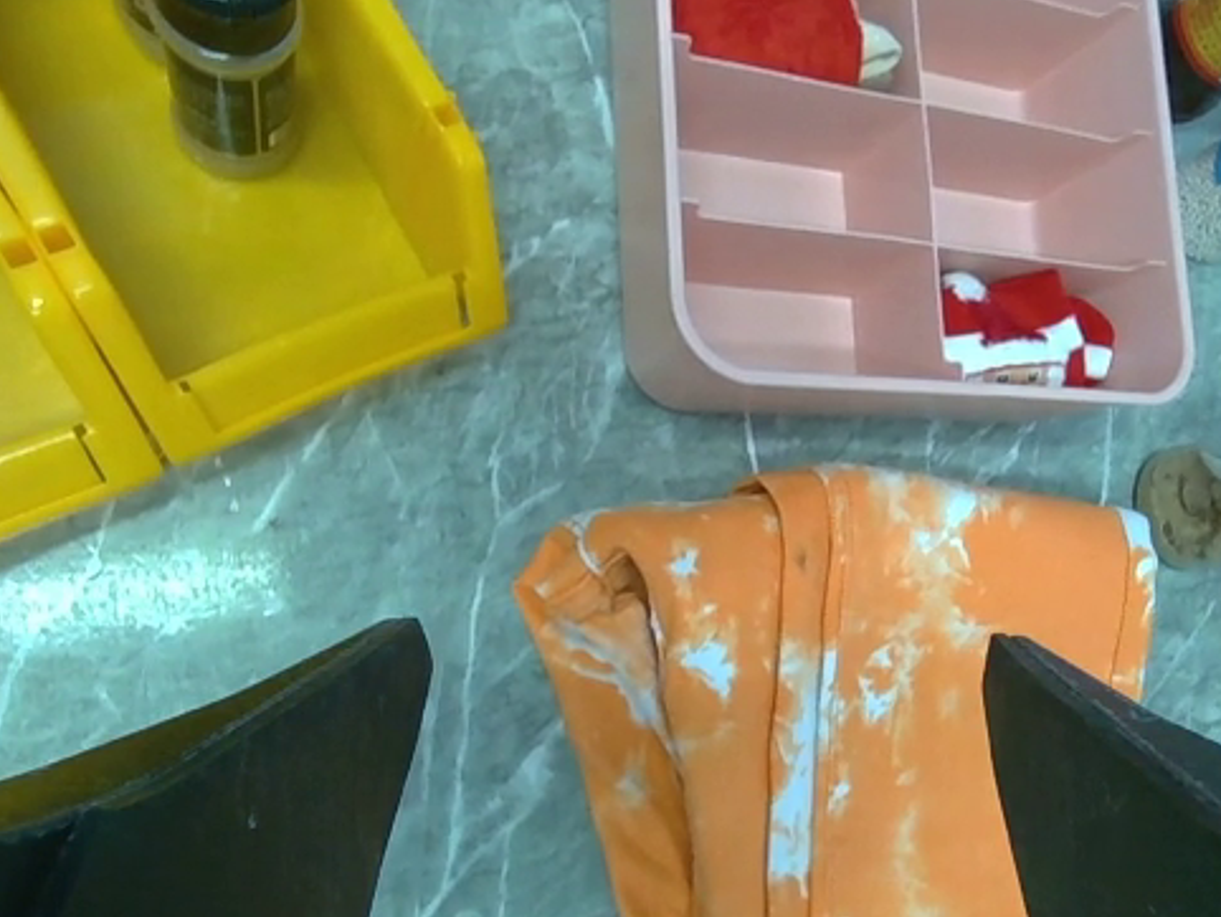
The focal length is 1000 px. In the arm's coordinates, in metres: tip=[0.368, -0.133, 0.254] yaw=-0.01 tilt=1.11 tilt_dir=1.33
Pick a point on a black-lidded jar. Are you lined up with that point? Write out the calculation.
Black-lidded jar: at (224, 34)
Where the gripper would land if it went straight down: (455, 684)
Offset right in the image ≈ -0.089 m
Offset up in the image ≈ 0.172 m
Image right, in the arm's axes = (cos(yaw), sin(yaw)) = (cos(-0.01), sin(-0.01)) = (1.000, -0.010)
Image up, in the arm's axes = (-sin(yaw), cos(yaw)) = (0.010, 1.000)
Move = offset right × image right + offset up × image up = -0.089 × (1.000, -0.010) + 0.172 × (0.010, 1.000) = (-0.087, 0.173) m
Target = tip + move = (0.368, -0.133) + (-0.087, 0.173) = (0.281, 0.040) m
Distance to move = √((-0.087)² + 0.173²) = 0.194 m
Lined up (within 0.02 m)? 0.194 ≥ 0.02, so no
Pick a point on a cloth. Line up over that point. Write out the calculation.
Cloth: at (849, 758)
Where the gripper would land if it went straight down: (455, 684)
Offset right in the image ≈ 0.148 m
Offset up in the image ≈ -0.026 m
Image right, in the arm's axes = (cos(yaw), sin(yaw)) = (cos(-0.01), sin(-0.01)) = (1.000, -0.010)
Image up, in the arm's axes = (-sin(yaw), cos(yaw)) = (0.010, 1.000)
Move = offset right × image right + offset up × image up = 0.148 × (1.000, -0.010) + (-0.026) × (0.010, 1.000) = (0.148, -0.027) m
Target = tip + move = (0.368, -0.133) + (0.148, -0.027) = (0.516, -0.160) m
Distance to move = √(0.148² + (-0.027)²) = 0.150 m
Already lined up (within 0.02 m)? 0.150 ≥ 0.02, so no
